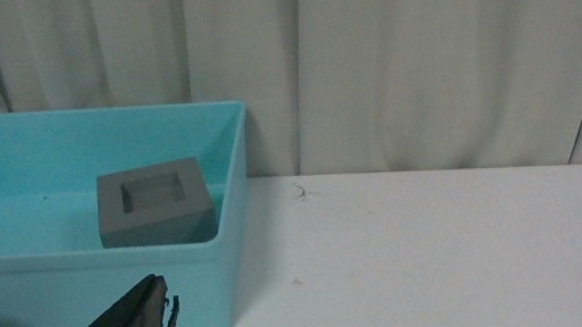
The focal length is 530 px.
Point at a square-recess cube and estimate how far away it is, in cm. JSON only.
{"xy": [158, 204], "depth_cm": 44.6}
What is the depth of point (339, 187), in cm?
59.5
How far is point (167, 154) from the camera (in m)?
0.576
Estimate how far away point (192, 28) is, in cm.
50.8
